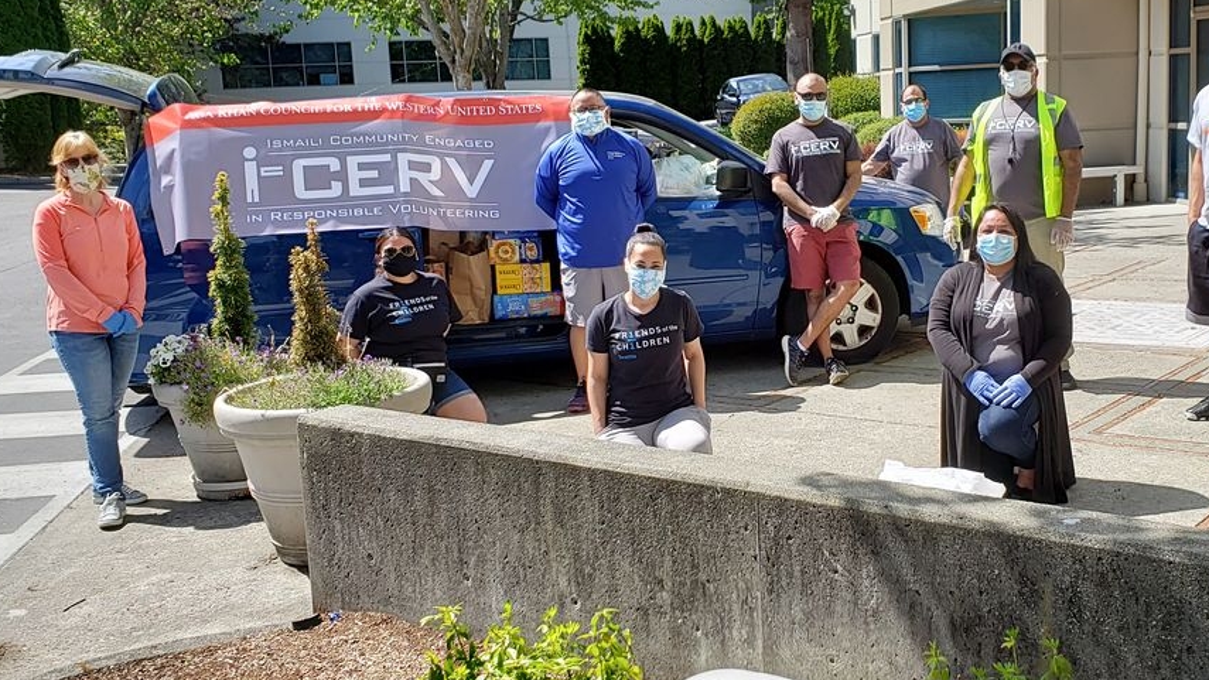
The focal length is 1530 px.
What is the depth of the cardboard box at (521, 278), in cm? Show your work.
Edge pixels: (494, 280), (551, 277)
Physical size ≈ 34.5 cm
Size in pixels = sqrt((551 - 494)^2 + (280 - 277)^2) = 57 px
Distance = focal length * physical size / size in pixels = 1530 * 34.5 / 57 = 926.1 cm
